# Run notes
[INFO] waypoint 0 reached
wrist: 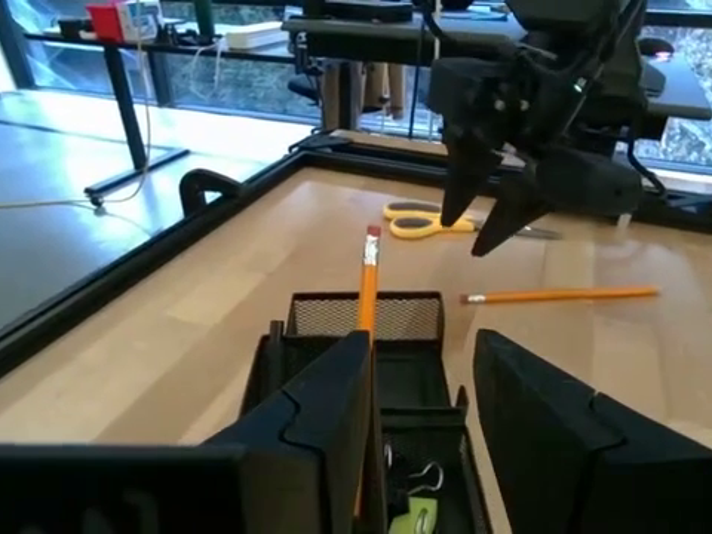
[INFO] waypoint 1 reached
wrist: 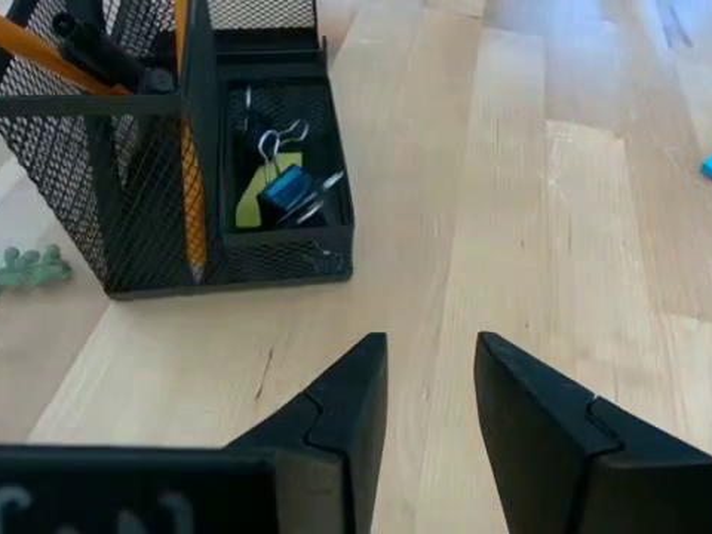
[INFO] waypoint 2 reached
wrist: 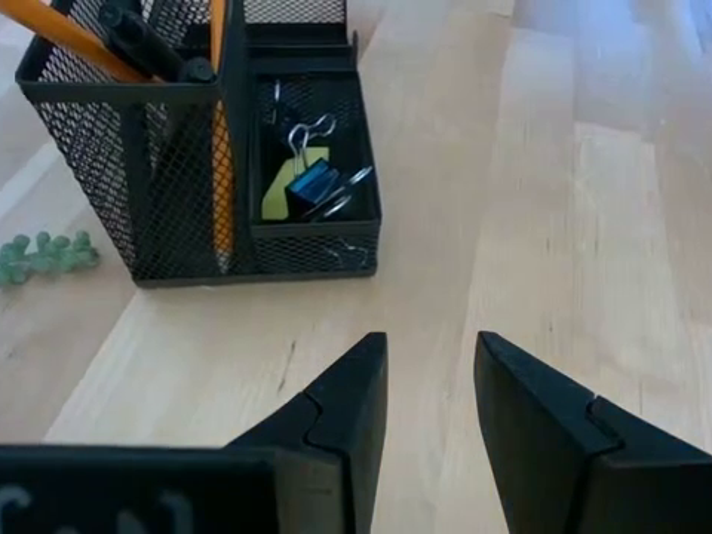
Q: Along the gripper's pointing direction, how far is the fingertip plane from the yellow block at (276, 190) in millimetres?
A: The fingertips would draw level with the yellow block at (276, 190) after a forward move of 118 mm.
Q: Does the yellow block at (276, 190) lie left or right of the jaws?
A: From the hand's current position, the yellow block at (276, 190) is to the left.
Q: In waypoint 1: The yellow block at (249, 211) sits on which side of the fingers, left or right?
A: The lateral correction needed for the yellow block at (249, 211) is to the left.
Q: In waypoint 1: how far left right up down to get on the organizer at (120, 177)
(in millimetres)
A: Centering the claw on the organizer at (120, 177) means moving it 93 mm to the left and 31 mm up.
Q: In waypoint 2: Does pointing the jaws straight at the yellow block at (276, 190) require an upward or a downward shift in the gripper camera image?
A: In the gripper's camera frame, the direction toward the yellow block at (276, 190) is up.
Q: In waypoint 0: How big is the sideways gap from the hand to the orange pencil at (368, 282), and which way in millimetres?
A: To be in line with the orange pencil at (368, 282), the fingertips should slide 14 mm to the left.
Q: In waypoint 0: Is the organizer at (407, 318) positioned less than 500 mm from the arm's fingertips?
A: yes
